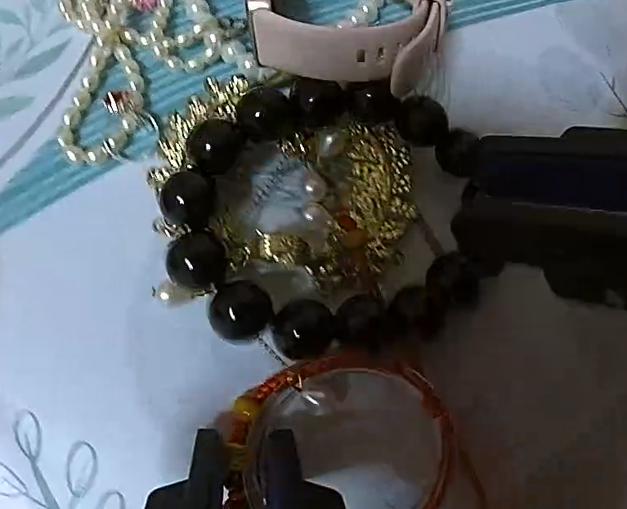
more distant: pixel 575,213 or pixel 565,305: Pixel 565,305.
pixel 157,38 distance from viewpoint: 14.4 cm.
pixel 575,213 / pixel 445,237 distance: 5.9 cm.
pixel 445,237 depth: 14.7 cm.
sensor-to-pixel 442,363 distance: 13.8 cm.
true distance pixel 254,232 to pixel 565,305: 10.2 cm.
